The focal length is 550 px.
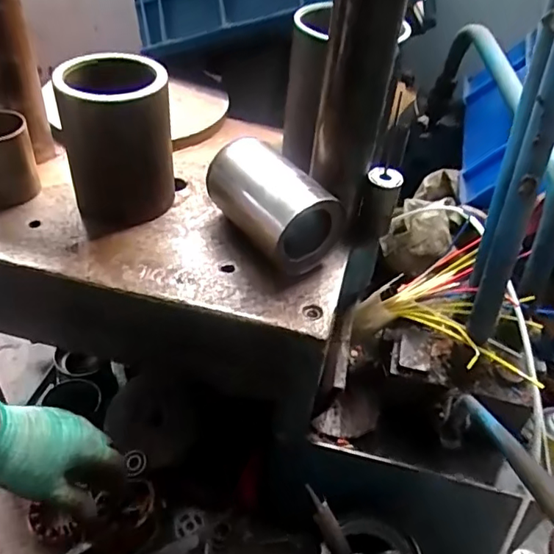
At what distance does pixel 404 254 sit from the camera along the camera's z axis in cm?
74.9

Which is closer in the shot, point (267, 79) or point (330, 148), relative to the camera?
point (330, 148)

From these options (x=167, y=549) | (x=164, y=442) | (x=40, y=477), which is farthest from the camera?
(x=164, y=442)

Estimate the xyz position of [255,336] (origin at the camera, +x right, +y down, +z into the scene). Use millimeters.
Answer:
(-22, 60, 563)

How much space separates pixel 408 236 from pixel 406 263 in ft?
0.12

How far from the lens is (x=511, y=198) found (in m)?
0.50

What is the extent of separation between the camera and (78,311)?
62.6 centimetres

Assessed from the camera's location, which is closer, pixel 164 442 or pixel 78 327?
pixel 78 327

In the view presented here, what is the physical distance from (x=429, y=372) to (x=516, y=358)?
0.304ft

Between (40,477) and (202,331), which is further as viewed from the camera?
(202,331)

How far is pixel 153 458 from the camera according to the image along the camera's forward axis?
84.9 cm

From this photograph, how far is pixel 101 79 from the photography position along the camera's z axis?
61.1 centimetres

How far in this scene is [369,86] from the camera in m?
0.53

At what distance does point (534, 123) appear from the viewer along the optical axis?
1.520 ft

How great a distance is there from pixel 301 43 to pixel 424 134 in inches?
14.31

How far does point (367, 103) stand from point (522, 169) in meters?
0.16

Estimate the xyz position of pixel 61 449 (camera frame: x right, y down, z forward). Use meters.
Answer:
(-0.198, 0.158, 0.506)

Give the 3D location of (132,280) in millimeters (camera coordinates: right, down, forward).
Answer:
(-146, 3, 559)

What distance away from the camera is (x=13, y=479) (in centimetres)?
49.2

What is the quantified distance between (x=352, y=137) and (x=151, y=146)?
23.7cm

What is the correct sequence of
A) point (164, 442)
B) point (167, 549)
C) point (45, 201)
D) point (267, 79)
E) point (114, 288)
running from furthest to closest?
point (267, 79) > point (164, 442) > point (167, 549) > point (45, 201) > point (114, 288)

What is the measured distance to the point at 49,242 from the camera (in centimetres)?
59.1

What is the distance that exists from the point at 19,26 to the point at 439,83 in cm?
62.1
